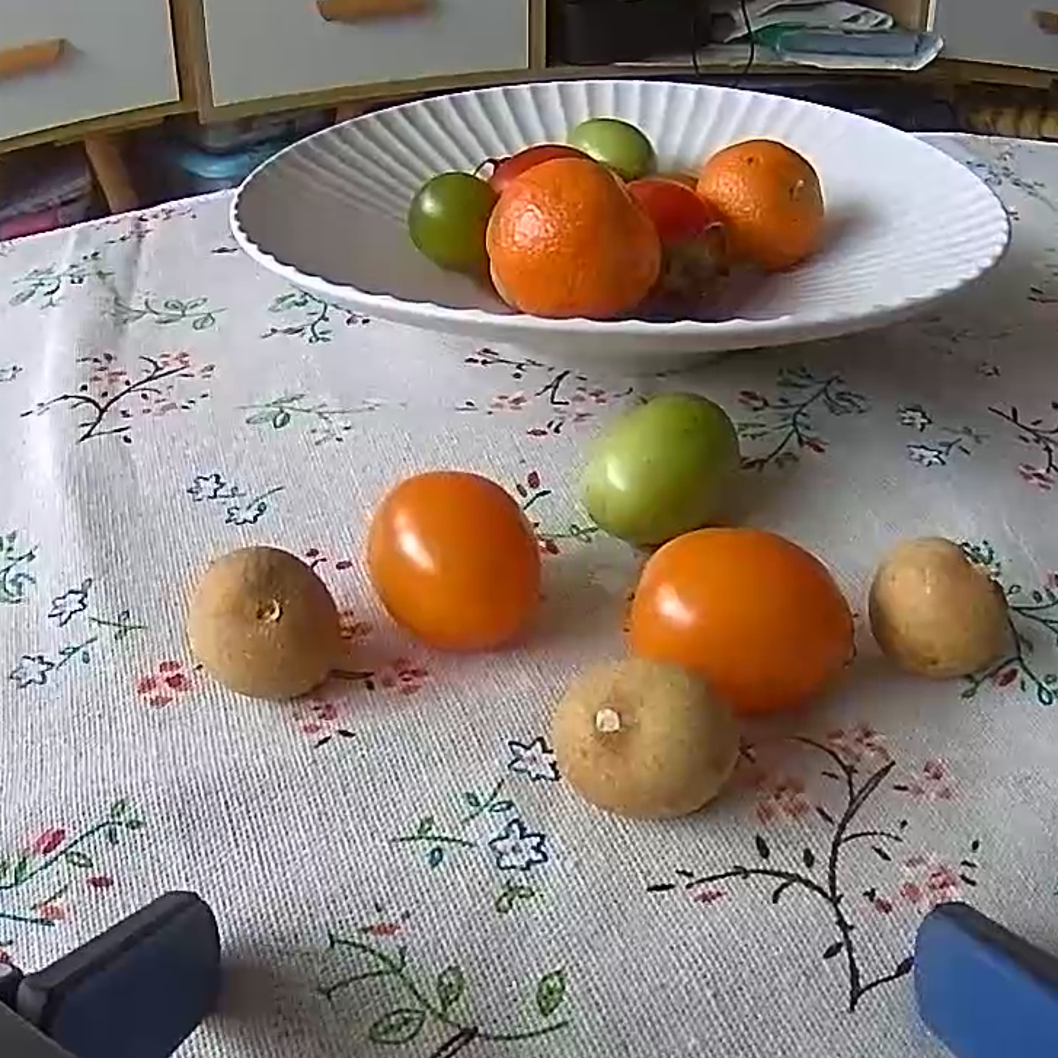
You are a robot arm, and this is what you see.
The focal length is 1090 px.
Query: Is the breadth of the orange tomato near (x=448, y=553) smaller than 3 inches? True or false?
Result: True.
Query: Is the breadth of the brown kiwi-like fruit near (x=262, y=619) smaller than 2 inches? True or false?
Result: True.
Query: Hey, which is nearer the camera, the orange tomato near (x=448, y=553) or the white ribbed plate?
Result: The orange tomato.
Query: How far away from the viewer does the brown kiwi-like fruit near (x=262, y=619) sit, in inches? A rough figure will do. Write numbers in words.
Result: Seven inches.
